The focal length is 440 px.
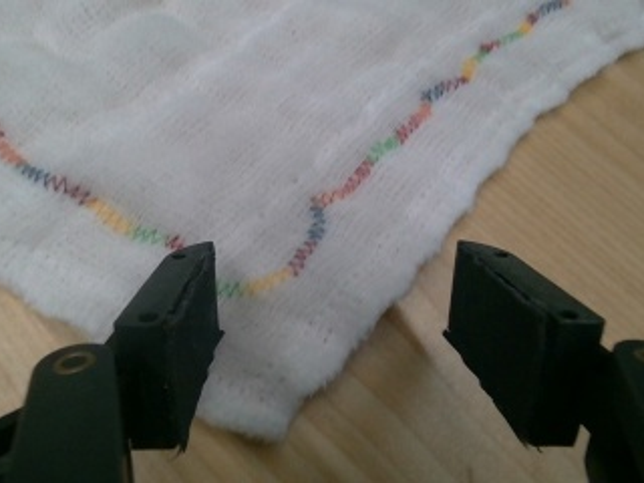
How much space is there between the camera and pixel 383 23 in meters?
0.16

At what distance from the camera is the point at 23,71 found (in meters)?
0.12

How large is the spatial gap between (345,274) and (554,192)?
3.02 inches

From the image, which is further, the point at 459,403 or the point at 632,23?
the point at 632,23

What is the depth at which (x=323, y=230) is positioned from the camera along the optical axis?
0.12m

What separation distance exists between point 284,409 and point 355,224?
0.05 m

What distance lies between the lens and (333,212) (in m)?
0.13

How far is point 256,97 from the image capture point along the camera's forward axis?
0.14m

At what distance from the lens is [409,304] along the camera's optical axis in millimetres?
119

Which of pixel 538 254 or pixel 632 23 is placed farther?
pixel 632 23

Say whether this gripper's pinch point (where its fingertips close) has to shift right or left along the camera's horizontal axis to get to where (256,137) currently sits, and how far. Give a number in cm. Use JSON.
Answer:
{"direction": "left", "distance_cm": 2.2}

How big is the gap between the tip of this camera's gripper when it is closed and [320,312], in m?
0.01

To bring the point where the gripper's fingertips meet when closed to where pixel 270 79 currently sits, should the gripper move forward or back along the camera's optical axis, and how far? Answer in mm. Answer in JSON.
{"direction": "forward", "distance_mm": 28}

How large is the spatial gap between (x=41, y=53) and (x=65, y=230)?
0.06 meters

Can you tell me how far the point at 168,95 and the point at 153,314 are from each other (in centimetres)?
8.9

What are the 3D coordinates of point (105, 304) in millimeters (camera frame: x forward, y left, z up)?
(104, 53, -16)

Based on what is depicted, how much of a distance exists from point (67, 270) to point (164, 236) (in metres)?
0.03

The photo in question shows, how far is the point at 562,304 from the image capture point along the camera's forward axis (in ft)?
0.23

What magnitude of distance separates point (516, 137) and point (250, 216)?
94mm

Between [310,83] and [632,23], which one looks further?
[632,23]

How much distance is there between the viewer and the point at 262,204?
0.404 ft

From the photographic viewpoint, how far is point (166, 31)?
0.14 metres

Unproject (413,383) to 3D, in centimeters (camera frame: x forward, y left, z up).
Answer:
(11.2, -2.3, -3.6)

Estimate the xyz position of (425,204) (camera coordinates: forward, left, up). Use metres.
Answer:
(0.133, -0.031, 0.011)

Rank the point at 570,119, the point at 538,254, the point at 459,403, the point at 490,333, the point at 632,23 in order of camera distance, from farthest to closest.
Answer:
1. the point at 632,23
2. the point at 570,119
3. the point at 538,254
4. the point at 459,403
5. the point at 490,333

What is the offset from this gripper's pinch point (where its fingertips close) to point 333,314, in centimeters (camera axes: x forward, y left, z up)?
(0.2, -0.1, -1.1)

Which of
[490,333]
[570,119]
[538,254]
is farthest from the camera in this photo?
[570,119]
